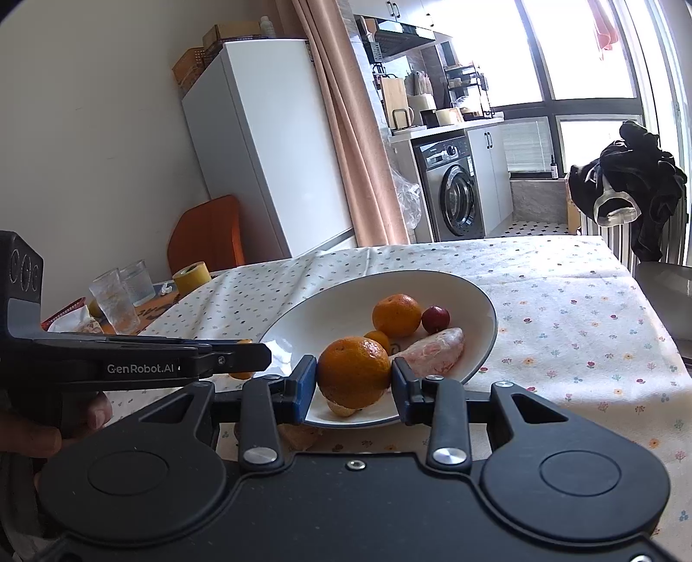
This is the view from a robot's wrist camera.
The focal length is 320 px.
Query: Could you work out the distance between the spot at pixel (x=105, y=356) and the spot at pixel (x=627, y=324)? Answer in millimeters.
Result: 366
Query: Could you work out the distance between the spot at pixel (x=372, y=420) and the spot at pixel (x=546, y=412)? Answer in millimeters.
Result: 125
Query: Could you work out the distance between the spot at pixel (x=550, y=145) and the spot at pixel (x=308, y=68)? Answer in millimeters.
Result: 2117
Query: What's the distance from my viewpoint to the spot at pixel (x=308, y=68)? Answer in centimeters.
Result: 107.9
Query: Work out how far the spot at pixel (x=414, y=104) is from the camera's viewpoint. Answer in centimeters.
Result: 192.1
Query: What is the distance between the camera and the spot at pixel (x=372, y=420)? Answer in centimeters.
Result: 17.9
